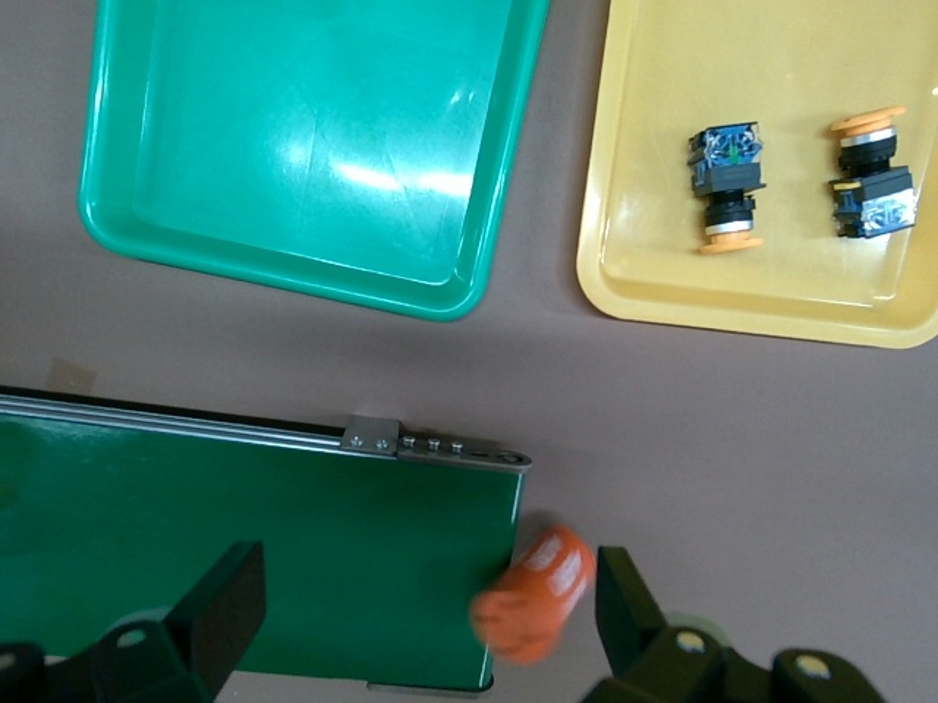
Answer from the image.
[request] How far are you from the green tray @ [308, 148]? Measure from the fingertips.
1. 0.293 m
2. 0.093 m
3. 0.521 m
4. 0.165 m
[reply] 1. 0.293 m
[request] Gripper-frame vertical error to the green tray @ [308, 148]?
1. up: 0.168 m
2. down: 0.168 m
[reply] 1. up: 0.168 m
